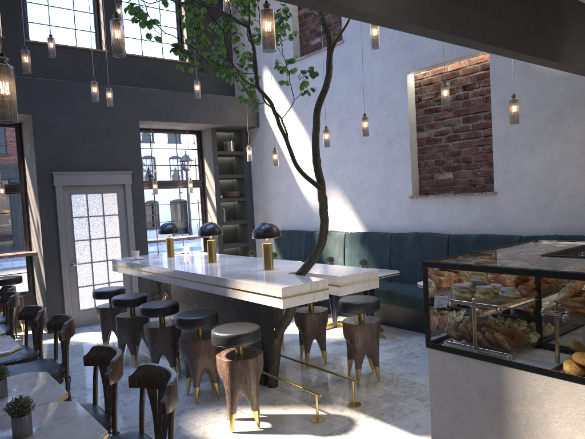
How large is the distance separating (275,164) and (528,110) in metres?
3.36

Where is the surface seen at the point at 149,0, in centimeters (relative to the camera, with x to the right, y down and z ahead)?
(-251, -393, 888)

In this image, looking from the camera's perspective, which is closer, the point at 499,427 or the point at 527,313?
the point at 527,313

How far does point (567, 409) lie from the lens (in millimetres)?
2098

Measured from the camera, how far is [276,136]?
347 inches

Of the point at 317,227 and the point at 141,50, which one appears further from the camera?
the point at 141,50

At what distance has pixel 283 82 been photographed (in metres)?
4.27

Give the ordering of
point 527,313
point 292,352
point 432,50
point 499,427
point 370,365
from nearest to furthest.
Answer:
point 527,313 → point 499,427 → point 370,365 → point 292,352 → point 432,50

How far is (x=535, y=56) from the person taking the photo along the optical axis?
3.33 meters

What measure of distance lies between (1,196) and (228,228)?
3867 mm

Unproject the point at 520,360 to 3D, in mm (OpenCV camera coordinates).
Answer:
(1007, 602, 2241)

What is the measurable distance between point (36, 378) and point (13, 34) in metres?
6.43

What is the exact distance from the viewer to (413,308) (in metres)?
5.86

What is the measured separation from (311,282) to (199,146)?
20.1 feet

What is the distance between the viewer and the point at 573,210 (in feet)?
16.6

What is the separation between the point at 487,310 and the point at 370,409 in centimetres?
191

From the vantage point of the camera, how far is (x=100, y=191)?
7429 millimetres

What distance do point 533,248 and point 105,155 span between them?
6271 millimetres

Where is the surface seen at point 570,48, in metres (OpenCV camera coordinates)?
(2.00, -1.26, 3.65)

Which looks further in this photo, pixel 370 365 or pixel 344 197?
pixel 344 197

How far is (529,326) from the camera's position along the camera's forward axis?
2.20m

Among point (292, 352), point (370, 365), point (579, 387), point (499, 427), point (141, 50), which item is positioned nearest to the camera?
point (579, 387)

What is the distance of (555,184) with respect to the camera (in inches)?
204
